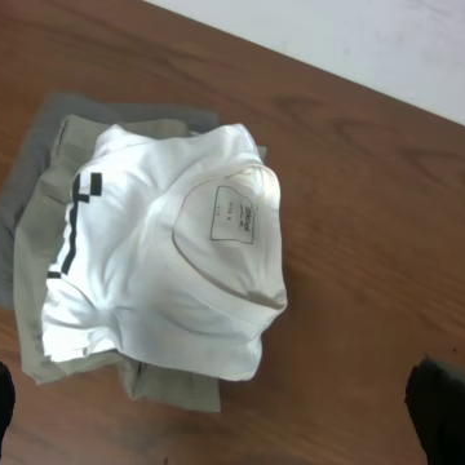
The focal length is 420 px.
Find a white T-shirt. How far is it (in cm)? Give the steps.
Pixel: (167, 292)
Edge pixels: (158, 365), (182, 139)
Size in the image = √((182 − 158)² + (365 − 139)²) = 227 px
Physical size ≈ 20.5 cm
Depth = focal length × physical size / size in the image = 420 × 20.5 / 227 = 37.9 cm
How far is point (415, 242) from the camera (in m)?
0.538
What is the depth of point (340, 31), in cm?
58.9
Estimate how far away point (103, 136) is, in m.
0.385
